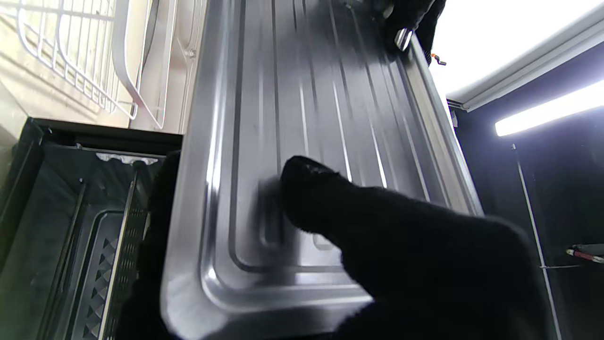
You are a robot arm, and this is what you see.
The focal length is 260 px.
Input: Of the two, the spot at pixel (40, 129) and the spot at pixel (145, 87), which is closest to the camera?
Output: spot at pixel (40, 129)
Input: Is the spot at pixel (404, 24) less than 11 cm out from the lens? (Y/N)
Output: N
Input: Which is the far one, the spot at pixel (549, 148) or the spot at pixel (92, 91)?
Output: spot at pixel (549, 148)
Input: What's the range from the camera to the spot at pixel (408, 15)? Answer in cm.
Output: 21.1
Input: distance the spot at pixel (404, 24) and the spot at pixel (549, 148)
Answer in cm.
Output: 248.7
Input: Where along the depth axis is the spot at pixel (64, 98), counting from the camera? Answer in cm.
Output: 29.9
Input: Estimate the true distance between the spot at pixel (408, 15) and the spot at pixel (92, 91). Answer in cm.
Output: 39.9
